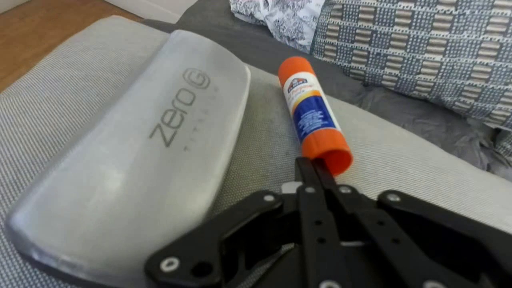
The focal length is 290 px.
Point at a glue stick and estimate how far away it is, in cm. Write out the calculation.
Pixel: (312, 111)
Edge pixels: (294, 125), (331, 108)
Span in the image = sqrt((331 - 294)**2 + (125 - 108)**2) = 41 px
Physical span ~ 2.6 cm
Depth = focal length * physical span / span in the image = 290 * 2.6 / 41 = 18.4 cm
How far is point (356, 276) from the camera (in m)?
0.082
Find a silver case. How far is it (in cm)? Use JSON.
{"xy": [139, 160], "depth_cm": 11.6}
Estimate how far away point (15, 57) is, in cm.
120.1
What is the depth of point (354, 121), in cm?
25.2
